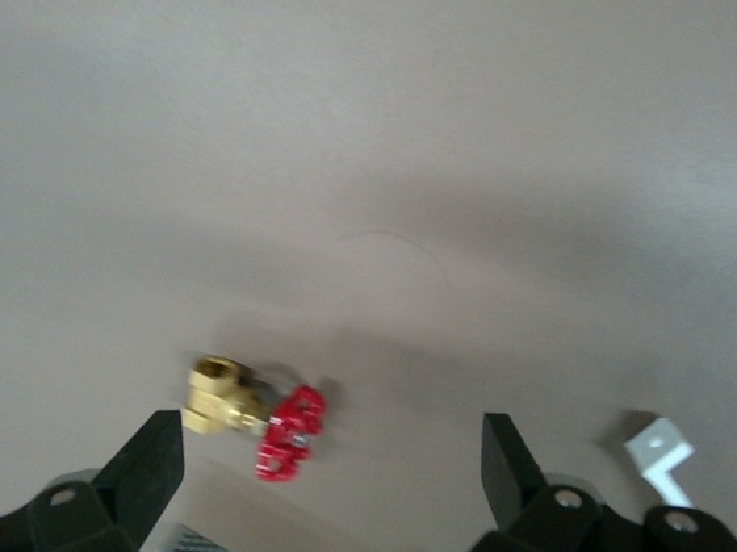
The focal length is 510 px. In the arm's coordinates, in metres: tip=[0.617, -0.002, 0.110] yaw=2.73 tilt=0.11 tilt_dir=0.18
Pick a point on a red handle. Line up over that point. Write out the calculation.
Red handle: pixel (289, 429)
Where the gripper would land: (365, 330)
Error right in the picture ≈ -0.034 m
Error up in the picture ≈ -0.037 m
Picture right, in the arm's axes = (cos(yaw), sin(yaw)) = (cos(2.73), sin(2.73)) = (-0.916, 0.400)
Picture up, in the arm's axes = (-sin(yaw), cos(yaw)) = (-0.400, -0.916)
Move = error right · picture right + error up · picture up = -0.034 · (-0.916, 0.400) + (-0.037) · (-0.400, -0.916) = (0.046, 0.020) m
Target = tip + move = (0.617, -0.002) + (0.046, 0.020) = (0.663, 0.018) m
Length of the move = √(0.046² + 0.020²) = 0.050 m
Lined up before the move (within 0.02 m)? 0.050 ≥ 0.02, so no
